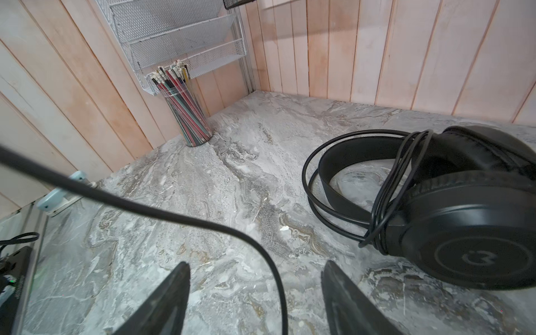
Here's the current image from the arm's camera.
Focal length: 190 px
Q: If the gripper's shell got scuffed by the earcup at pixel (466,178), which side, left or right in the camera's view, would the scuff least likely be on?
A: left
Q: For someone facing the lens head-on, which arm, right or left, would have to reach across their body to touch the earcup at pixel (466,178)?
A: right
Q: Judging by the camera image, is 'the gripper is not to the right of the headset at pixel (456,221)' false or true?
A: true
